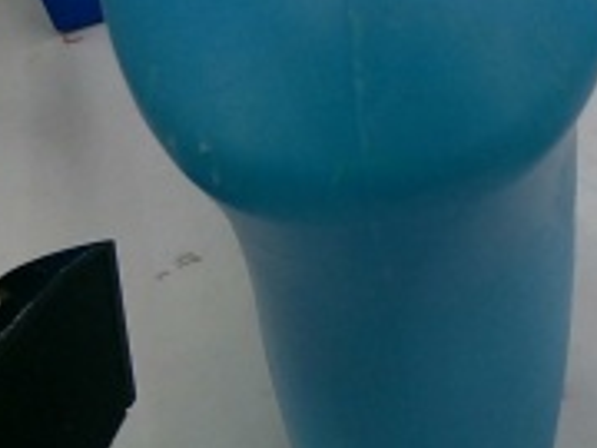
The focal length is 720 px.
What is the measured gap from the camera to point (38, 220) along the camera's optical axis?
11.24 inches

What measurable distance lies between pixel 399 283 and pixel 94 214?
231mm

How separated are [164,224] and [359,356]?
0.659ft

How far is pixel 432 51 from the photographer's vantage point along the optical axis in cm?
5.3

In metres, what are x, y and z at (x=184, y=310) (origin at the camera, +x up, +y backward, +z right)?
(-0.028, -0.239, -0.036)

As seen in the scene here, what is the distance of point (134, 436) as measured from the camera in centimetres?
20.9

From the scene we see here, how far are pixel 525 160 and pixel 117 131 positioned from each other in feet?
0.911

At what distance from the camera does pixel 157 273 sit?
253 mm

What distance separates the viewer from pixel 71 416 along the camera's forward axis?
0.086 m

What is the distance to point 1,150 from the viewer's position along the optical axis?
1.062ft

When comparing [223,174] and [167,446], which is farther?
[167,446]

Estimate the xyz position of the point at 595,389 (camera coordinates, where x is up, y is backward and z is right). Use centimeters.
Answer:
(-4.6, -18.9, 8.2)

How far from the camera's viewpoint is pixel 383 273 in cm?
6.7

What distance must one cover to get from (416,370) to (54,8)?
35.4 cm

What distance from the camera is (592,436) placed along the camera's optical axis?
180 millimetres

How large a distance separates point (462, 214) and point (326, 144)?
1.4 centimetres

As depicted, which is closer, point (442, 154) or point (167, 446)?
point (442, 154)

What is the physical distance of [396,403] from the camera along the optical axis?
0.273 feet

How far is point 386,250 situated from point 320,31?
2.0cm

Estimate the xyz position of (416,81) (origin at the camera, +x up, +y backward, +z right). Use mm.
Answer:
(11, -54, 9)
